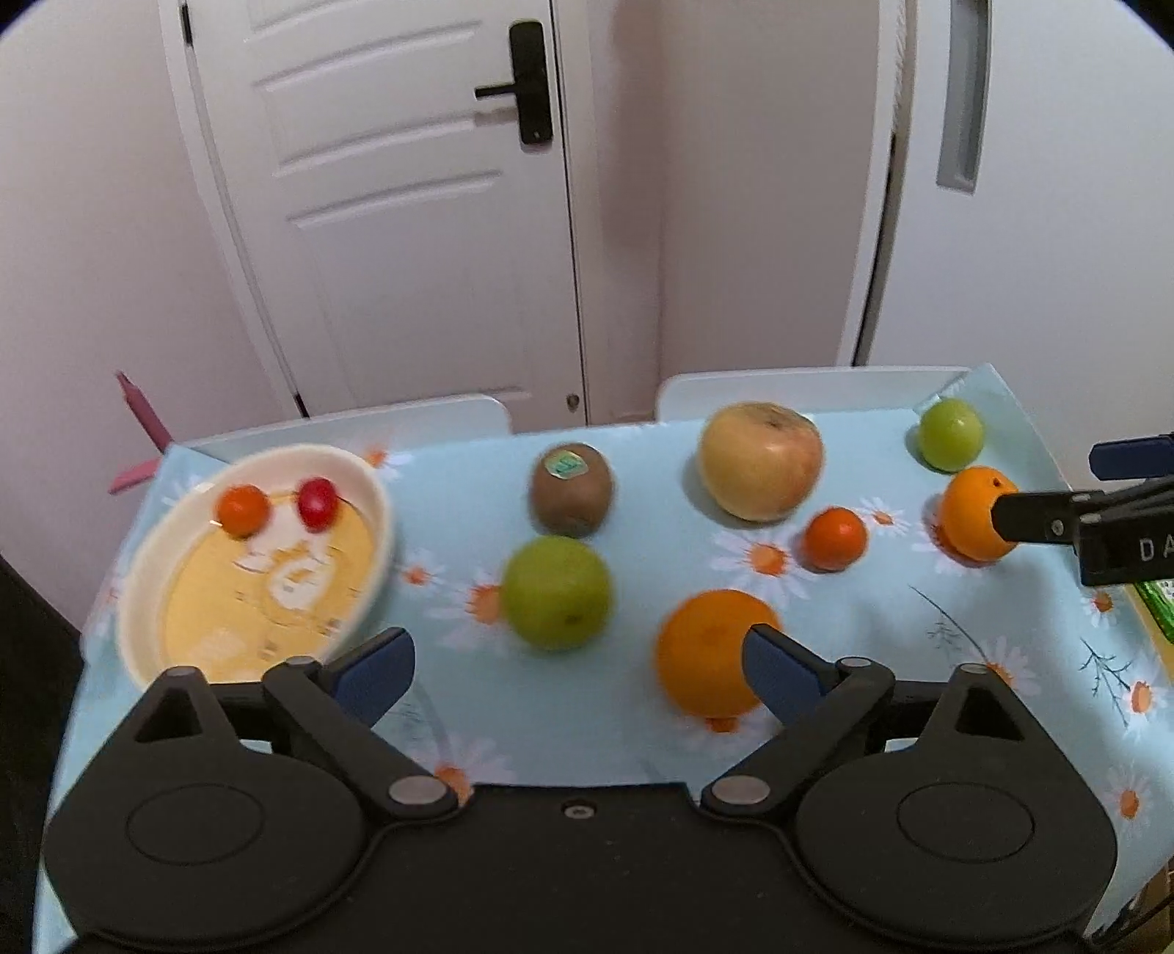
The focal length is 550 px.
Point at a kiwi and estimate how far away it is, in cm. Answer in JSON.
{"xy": [572, 488], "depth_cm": 30.3}
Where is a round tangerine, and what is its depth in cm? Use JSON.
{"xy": [833, 538], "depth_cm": 27.4}
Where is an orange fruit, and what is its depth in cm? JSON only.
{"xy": [698, 643], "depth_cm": 22.2}
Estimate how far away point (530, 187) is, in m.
1.012
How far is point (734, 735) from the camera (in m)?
0.232
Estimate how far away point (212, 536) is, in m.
0.330
